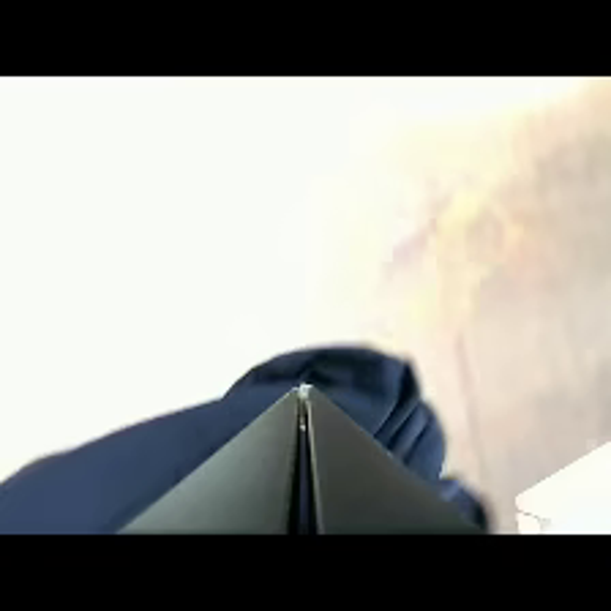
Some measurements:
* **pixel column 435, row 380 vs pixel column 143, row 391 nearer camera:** Pixel column 143, row 391.
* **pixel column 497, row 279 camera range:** 0.508 metres.
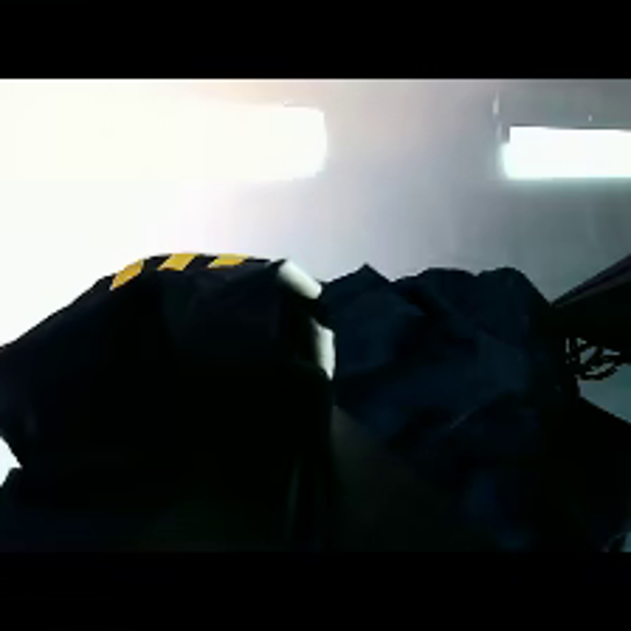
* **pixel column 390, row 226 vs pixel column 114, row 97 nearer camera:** Pixel column 114, row 97.
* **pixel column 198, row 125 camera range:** 0.343 metres.
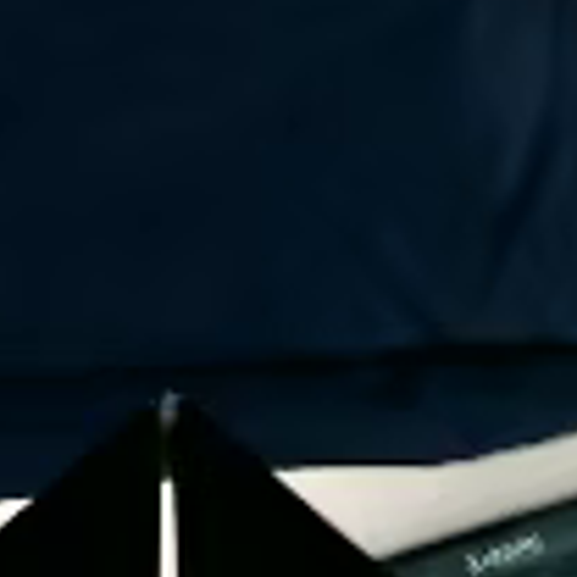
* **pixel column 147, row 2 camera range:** 0.316 metres.
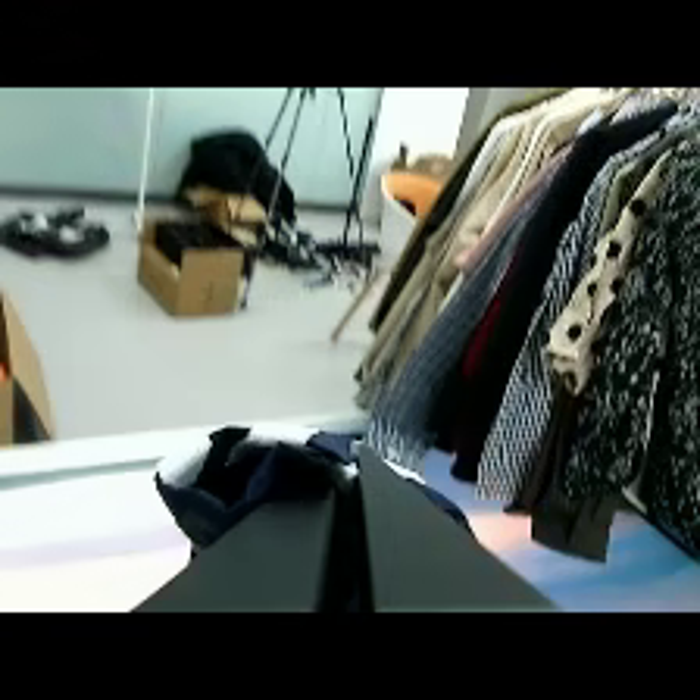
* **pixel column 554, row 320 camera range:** 1.161 metres.
